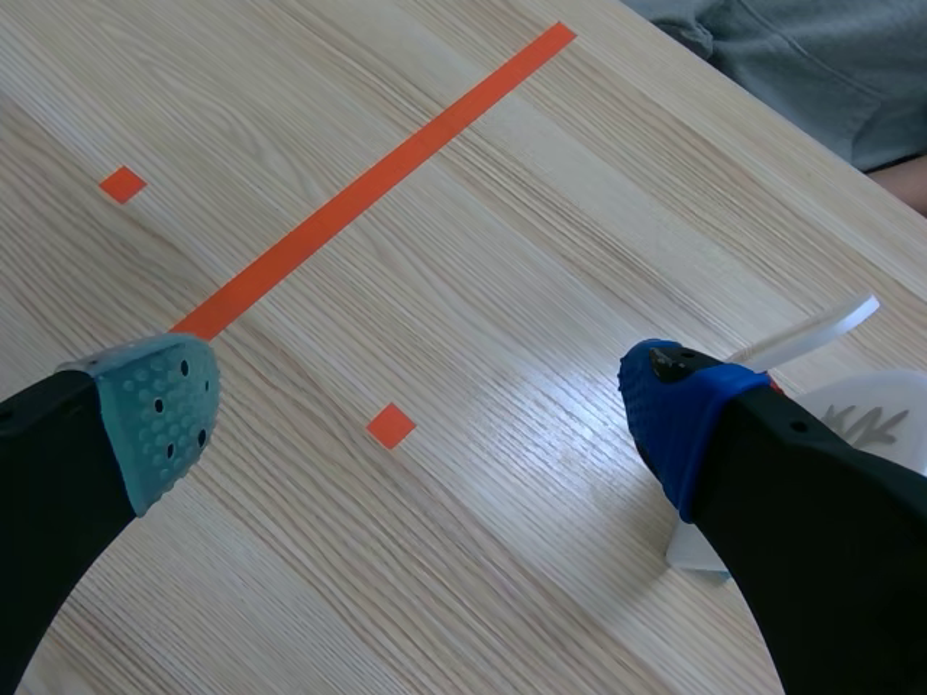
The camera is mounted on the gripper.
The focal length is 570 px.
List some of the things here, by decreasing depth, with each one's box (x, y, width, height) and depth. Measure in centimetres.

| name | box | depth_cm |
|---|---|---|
| orange tape square | [100, 167, 46, 37] | 33.8 |
| orange tape strip | [171, 23, 404, 317] | 32.9 |
| orange tape square | [366, 403, 50, 46] | 31.5 |
| white plastic container | [666, 295, 261, 277] | 21.8 |

